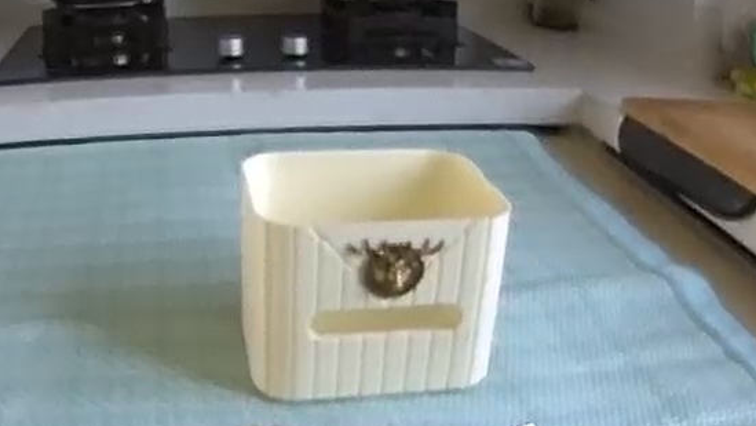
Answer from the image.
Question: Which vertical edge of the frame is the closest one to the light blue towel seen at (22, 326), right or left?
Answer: Left.

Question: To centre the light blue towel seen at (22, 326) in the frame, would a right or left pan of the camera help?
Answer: Left.

